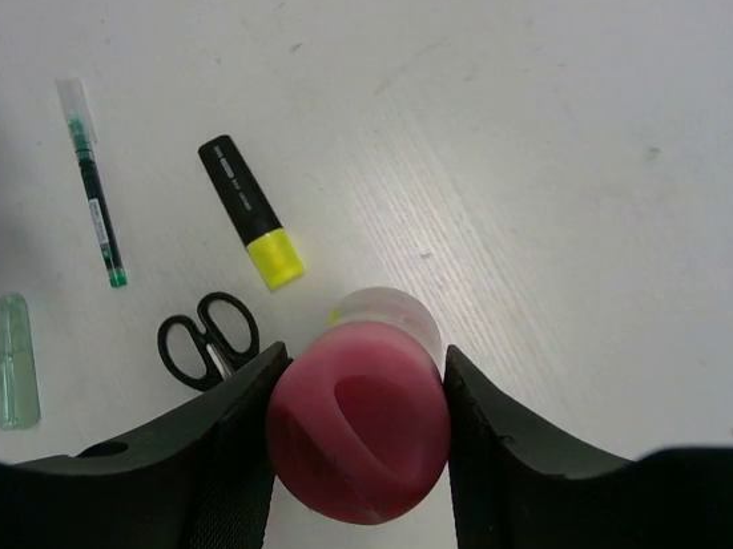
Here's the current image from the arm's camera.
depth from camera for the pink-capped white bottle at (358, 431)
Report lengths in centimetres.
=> ~10.7 centimetres
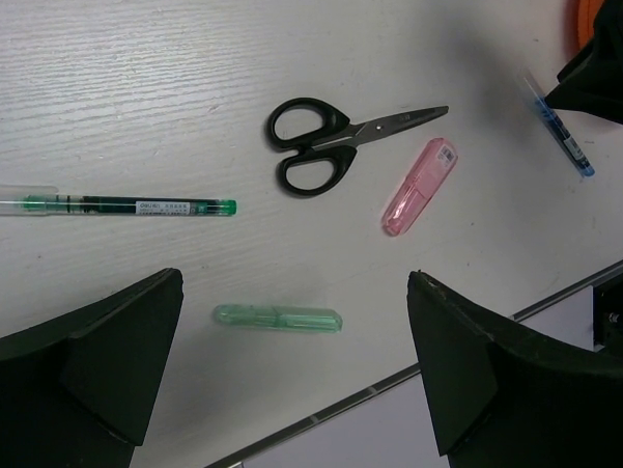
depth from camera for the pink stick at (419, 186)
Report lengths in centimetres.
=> ~31.0 centimetres
